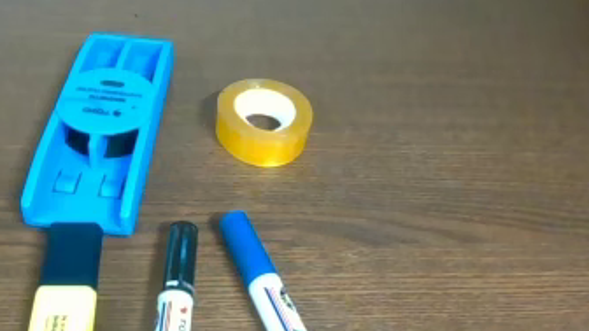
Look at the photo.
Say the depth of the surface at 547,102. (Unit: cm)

That's 41.2 centimetres.

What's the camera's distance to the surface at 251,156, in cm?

I'd say 31.5 centimetres.

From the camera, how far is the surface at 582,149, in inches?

It's about 14.9 inches away.

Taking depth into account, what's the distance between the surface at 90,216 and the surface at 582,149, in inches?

Roughly 11.9 inches.

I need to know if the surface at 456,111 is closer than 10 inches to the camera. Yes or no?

No

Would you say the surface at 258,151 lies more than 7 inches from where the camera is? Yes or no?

Yes

